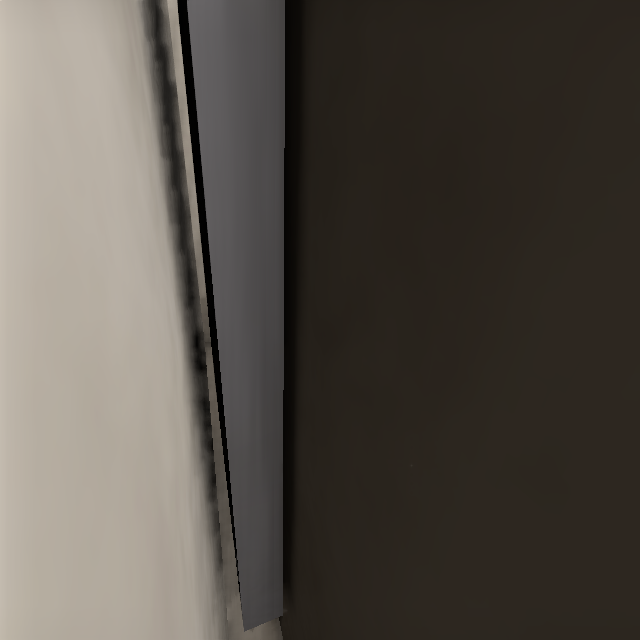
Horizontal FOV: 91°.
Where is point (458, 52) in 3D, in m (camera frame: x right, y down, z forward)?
(0.064, -0.124, 0.147)

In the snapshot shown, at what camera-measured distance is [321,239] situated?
33.2 cm

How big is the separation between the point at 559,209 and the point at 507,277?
0.102ft

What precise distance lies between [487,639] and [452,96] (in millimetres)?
276

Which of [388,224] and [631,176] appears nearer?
[631,176]

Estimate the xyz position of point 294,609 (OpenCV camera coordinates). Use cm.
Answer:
(-5.7, 64.6, 70.5)

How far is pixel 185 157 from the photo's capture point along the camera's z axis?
6.675 ft

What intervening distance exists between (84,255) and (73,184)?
0.02 meters

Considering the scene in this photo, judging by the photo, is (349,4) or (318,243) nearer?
(349,4)

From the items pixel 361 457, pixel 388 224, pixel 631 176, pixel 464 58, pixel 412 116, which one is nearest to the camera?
pixel 631 176

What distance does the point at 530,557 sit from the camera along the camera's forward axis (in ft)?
0.45

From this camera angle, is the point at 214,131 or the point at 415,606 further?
the point at 214,131

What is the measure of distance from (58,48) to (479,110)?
15.1 cm

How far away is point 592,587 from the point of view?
0.376 ft

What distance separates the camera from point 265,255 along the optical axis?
397mm

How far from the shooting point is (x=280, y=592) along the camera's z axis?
0.71 meters

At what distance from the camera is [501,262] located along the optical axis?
13.6 cm

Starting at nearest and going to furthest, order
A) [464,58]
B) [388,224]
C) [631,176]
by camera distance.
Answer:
[631,176]
[464,58]
[388,224]

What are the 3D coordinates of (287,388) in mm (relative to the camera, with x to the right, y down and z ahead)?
(-57, 120, 553)

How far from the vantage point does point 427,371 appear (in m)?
0.19

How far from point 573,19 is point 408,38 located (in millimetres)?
101

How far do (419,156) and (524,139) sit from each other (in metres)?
0.07

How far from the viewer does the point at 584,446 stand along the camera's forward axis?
0.369ft
